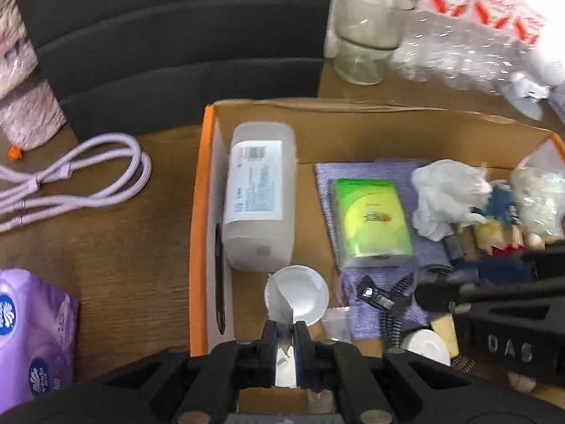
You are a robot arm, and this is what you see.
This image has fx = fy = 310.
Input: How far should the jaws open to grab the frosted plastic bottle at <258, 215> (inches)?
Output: 1.6 in
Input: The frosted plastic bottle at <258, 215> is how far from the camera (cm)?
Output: 16.6 cm
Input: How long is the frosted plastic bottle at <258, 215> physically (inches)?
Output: 3.9 in
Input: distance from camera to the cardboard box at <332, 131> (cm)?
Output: 22.1 cm
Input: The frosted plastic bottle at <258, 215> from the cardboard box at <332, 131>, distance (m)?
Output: 0.103 m
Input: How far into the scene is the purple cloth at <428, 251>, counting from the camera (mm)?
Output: 220 mm
